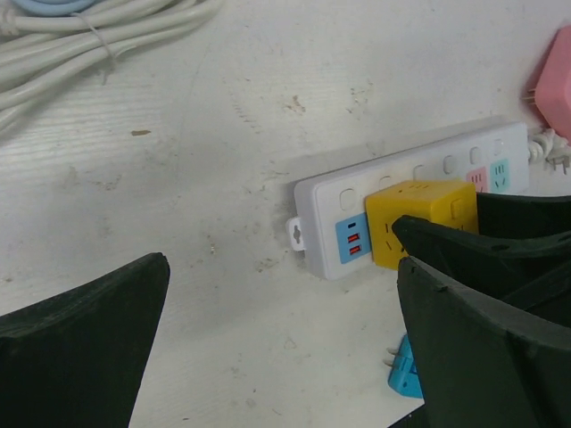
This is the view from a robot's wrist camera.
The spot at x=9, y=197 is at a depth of 9.4 inches.
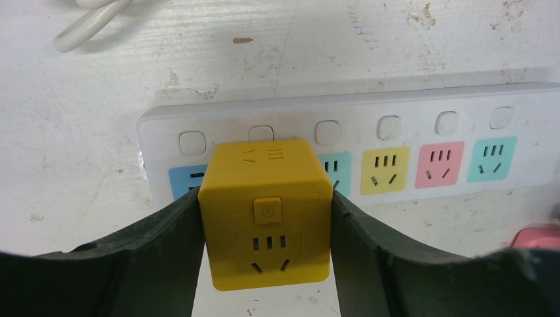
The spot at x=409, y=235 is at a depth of 10.4 inches.
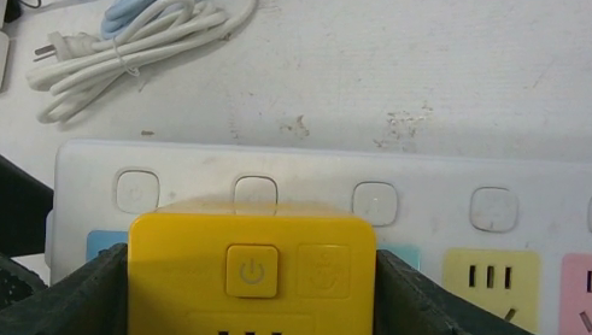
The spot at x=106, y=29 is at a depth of 15.9 inches.
